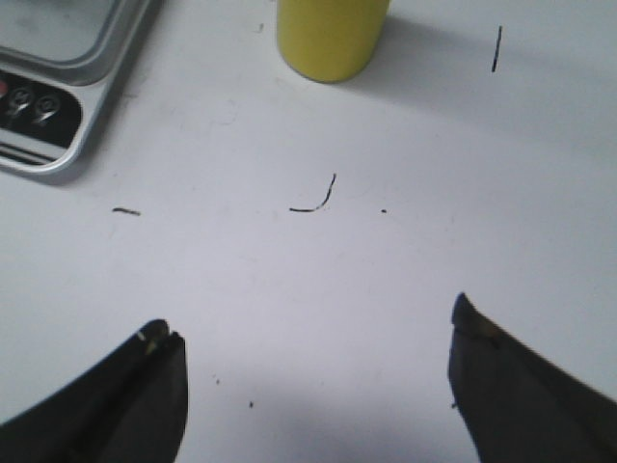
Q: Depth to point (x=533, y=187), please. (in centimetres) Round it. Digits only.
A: 30
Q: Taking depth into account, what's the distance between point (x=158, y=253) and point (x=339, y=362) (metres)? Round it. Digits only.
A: 0.12
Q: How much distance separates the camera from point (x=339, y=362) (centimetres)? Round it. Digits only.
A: 25
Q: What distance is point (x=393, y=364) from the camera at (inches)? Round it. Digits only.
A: 10
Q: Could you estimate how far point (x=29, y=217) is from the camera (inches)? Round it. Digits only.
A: 10
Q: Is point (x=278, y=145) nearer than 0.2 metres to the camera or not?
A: Nope
